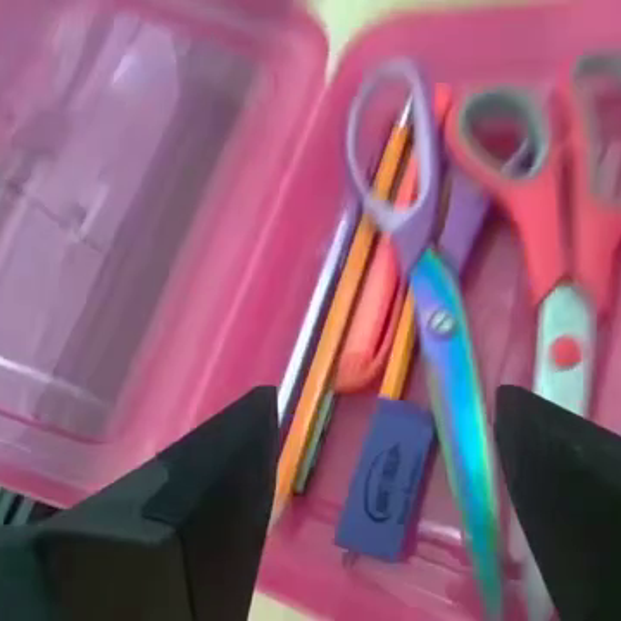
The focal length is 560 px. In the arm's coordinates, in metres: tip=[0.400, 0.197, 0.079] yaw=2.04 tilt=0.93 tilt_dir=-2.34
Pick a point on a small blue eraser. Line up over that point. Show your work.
Small blue eraser: pixel (382, 502)
Spot straight below the gripper: (471, 487)
Offset right in the picture: about -0.027 m
Offset up in the picture: about -0.003 m
Picture right, in the arm's axes = (cos(yaw), sin(yaw)) = (cos(2.04), sin(2.04)) = (-0.452, 0.892)
Picture up, in the arm's axes = (-sin(yaw), cos(yaw)) = (-0.892, -0.452)
Move = offset right * picture right + offset up * picture up = -0.027 * (-0.452, 0.892) + (-0.003) * (-0.892, -0.452) = (0.015, -0.023) m
New position = tip + move = (0.400, 0.197) + (0.015, -0.023) = (0.415, 0.174) m
Distance to move = sqrt(0.015^2 + (-0.023)^2) = 0.027 m
Lined up already (within 0.02 m)? 0.027 >= 0.02, so no
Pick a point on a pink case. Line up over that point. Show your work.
Pink case: pixel (49, 290)
Spot straight below the gripper: (471, 487)
Offset right in the picture: about -0.158 m
Offset up in the picture: about 0.086 m
Picture right, in the arm's axes = (cos(yaw), sin(yaw)) = (cos(2.04), sin(2.04)) = (-0.452, 0.892)
Picture up, in the arm's axes = (-sin(yaw), cos(yaw)) = (-0.892, -0.452)
Move = offset right * picture right + offset up * picture up = -0.158 * (-0.452, 0.892) + 0.086 * (-0.892, -0.452) = (-0.005, -0.180) m
New position = tip + move = (0.400, 0.197) + (-0.005, -0.180) = (0.395, 0.017) m
Distance to move = sqrt((-0.005)^2 + (-0.180)^2) = 0.180 m
Lined up already (within 0.02 m)? 0.180 >= 0.02, so no
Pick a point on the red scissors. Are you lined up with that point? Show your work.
Red scissors: pixel (578, 232)
Spot straight below the gripper: (471, 487)
Offset right in the picture: about 0.046 m
Offset up in the picture: about 0.077 m
Picture right, in the arm's axes = (cos(yaw), sin(yaw)) = (cos(2.04), sin(2.04)) = (-0.452, 0.892)
Picture up, in the arm's axes = (-sin(yaw), cos(yaw)) = (-0.892, -0.452)
Move = offset right * picture right + offset up * picture up = 0.046 * (-0.452, 0.892) + 0.077 * (-0.892, -0.452) = (-0.089, 0.006) m
New position = tip + move = (0.400, 0.197) + (-0.089, 0.006) = (0.311, 0.203) m
Distance to move = sqrt((-0.089)^2 + 0.006^2) = 0.089 m
Lined up (within 0.02 m)? 0.089 >= 0.02, so no
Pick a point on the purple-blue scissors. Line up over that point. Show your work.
Purple-blue scissors: pixel (432, 261)
Spot straight below the gripper: (471, 487)
Offset right in the picture: about -0.003 m
Offset up in the picture: about 0.076 m
Picture right, in the arm's axes = (cos(yaw), sin(yaw)) = (cos(2.04), sin(2.04)) = (-0.452, 0.892)
Picture up, in the arm's axes = (-sin(yaw), cos(yaw)) = (-0.892, -0.452)
Move = offset right * picture right + offset up * picture up = -0.003 * (-0.452, 0.892) + 0.076 * (-0.892, -0.452) = (-0.066, -0.037) m
New position = tip + move = (0.400, 0.197) + (-0.066, -0.037) = (0.334, 0.160) m
Distance to move = sqrt((-0.066)^2 + (-0.037)^2) = 0.076 m
Lined up already (within 0.02 m)? 0.076 >= 0.02, so no
